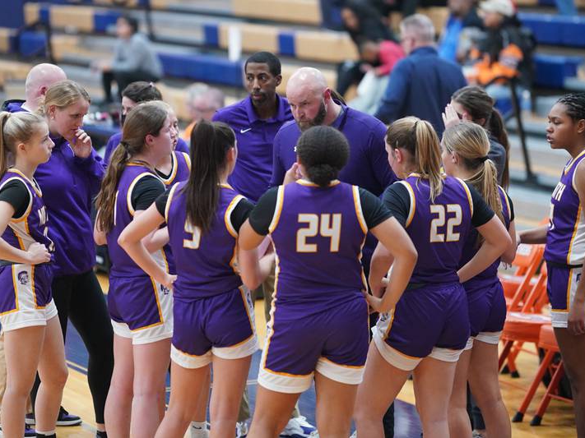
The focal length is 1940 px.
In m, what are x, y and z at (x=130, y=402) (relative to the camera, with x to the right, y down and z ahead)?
(-0.69, 0.78, 8.24)

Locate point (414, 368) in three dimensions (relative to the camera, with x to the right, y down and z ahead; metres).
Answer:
(0.47, 0.58, 7.53)

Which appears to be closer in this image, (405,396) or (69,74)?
(405,396)

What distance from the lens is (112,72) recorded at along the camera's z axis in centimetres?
2554

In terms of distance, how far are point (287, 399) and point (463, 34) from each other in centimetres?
1284

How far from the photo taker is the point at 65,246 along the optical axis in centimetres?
887

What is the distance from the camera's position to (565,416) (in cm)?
1068

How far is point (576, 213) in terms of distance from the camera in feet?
27.8

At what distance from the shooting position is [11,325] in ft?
26.4

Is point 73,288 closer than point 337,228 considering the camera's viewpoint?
No

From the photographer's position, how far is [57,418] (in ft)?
30.6

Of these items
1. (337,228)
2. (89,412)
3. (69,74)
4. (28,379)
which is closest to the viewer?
(337,228)

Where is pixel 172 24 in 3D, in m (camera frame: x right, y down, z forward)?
(-1.88, -3.06, 30.51)

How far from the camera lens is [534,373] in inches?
477

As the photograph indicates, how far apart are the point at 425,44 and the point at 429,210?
25.2 ft

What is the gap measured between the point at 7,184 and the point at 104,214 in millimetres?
420

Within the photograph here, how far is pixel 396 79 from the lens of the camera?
14.5m

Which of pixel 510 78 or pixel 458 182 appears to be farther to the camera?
pixel 510 78

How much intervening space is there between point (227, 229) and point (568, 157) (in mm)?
11101

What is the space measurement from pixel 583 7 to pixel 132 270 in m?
13.6

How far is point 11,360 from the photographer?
8091mm

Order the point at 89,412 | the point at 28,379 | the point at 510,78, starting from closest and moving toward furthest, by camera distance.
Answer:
the point at 28,379 → the point at 89,412 → the point at 510,78

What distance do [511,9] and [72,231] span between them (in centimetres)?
972
